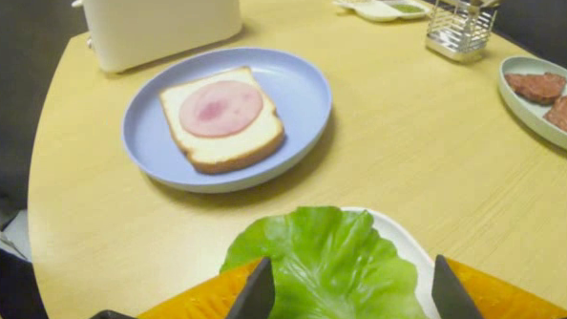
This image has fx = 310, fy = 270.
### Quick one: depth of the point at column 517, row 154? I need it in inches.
10.4 inches.

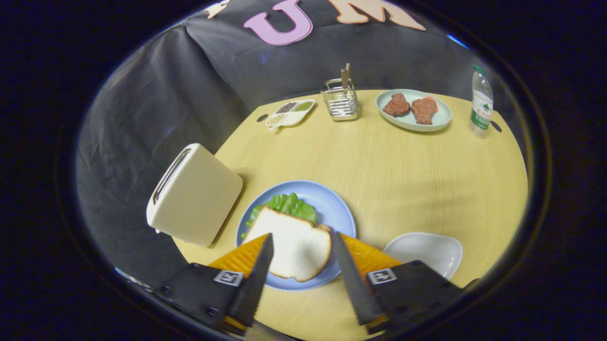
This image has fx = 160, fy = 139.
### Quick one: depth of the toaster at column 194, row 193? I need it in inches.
9.5 inches.

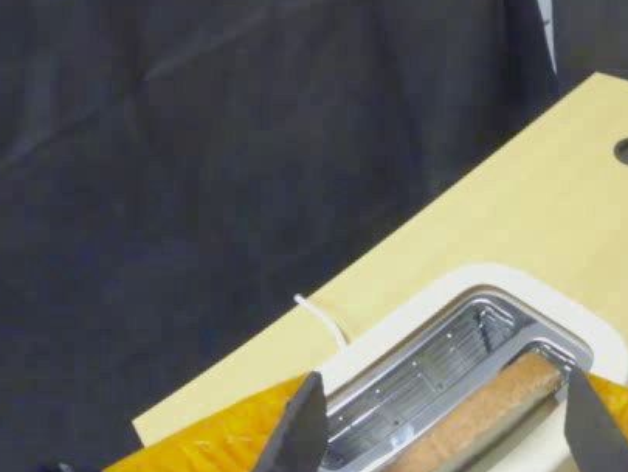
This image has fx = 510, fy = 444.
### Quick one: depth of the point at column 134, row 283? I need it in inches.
25.7 inches.

